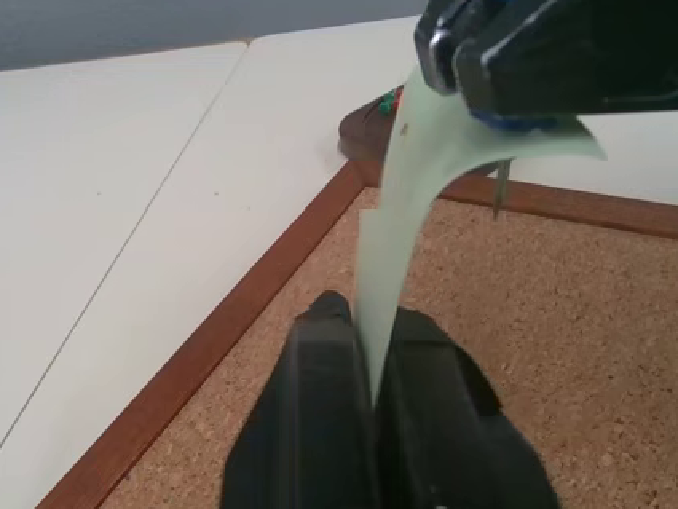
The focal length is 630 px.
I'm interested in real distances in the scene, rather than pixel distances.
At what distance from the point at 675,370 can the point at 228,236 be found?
7.58 inches

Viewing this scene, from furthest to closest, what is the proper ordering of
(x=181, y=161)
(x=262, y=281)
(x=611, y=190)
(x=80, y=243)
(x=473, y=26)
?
(x=181, y=161) → (x=80, y=243) → (x=611, y=190) → (x=262, y=281) → (x=473, y=26)

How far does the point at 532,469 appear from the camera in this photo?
0.204 ft

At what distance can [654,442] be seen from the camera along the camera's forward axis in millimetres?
175

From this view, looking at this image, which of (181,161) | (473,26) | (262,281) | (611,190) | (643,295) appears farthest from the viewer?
(181,161)

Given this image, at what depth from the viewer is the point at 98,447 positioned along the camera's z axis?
19.9cm

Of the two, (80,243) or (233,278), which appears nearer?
(233,278)

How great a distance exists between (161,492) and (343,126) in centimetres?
21.2

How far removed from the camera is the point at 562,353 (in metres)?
0.203

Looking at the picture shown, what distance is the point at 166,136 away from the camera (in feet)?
1.303

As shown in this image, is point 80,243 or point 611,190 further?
point 80,243

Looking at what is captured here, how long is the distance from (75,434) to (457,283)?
0.491ft

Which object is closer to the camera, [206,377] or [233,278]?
[206,377]

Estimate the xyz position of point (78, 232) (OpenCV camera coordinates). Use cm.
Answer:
(-13.8, -1.2, 32.6)

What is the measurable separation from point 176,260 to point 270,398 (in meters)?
0.235

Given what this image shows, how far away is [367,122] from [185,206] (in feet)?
0.345

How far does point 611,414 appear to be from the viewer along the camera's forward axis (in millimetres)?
183

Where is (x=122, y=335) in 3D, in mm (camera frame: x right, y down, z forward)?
(-91, 34, 258)

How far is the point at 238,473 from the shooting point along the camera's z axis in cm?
6.3

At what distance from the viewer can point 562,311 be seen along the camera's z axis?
0.217 metres

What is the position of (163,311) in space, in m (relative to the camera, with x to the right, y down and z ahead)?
(-0.075, 0.025, 0.266)

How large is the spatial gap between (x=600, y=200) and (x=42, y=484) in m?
0.233

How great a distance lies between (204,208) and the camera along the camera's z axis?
0.324 m
